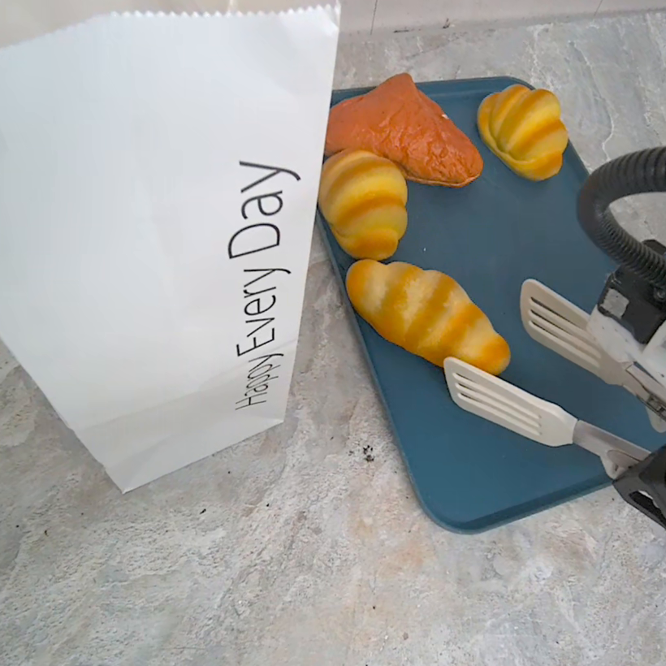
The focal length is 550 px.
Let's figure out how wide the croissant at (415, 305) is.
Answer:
5.6 centimetres wide.
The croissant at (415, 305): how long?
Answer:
I'd say 13.1 centimetres.
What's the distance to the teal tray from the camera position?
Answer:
Its depth is about 48.1 centimetres.
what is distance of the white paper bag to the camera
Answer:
Its depth is about 11.8 centimetres.
